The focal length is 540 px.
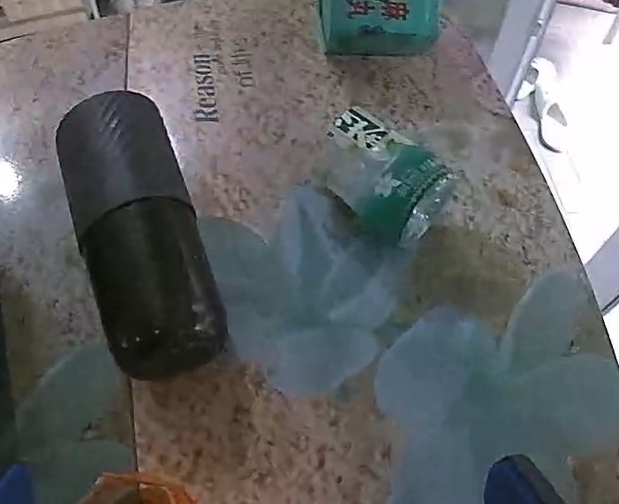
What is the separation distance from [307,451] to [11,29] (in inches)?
71.61

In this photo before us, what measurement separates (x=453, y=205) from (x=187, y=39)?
28.6 cm

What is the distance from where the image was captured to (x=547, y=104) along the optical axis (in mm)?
1500

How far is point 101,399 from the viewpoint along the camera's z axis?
0.306 m

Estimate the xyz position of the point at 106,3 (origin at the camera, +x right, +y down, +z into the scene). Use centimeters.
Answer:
(-66.4, -85.8, 161.4)

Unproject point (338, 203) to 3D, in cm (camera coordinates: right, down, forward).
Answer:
(2.1, -3.4, 38.7)

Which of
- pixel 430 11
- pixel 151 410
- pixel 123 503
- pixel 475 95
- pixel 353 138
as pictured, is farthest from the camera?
pixel 475 95

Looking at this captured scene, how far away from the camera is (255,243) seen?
14.44 inches

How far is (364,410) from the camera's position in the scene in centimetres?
31.3

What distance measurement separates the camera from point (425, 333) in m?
0.340

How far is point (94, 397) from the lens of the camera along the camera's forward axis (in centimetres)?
30.6

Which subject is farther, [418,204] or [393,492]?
[418,204]

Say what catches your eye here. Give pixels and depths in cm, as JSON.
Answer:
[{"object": "table", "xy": [310, 480], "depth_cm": 29.0}]

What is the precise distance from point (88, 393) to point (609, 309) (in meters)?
0.814

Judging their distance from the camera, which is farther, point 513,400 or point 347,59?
point 347,59

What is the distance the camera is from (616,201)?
1.408 meters

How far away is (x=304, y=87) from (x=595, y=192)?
1273mm

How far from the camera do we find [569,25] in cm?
167.5
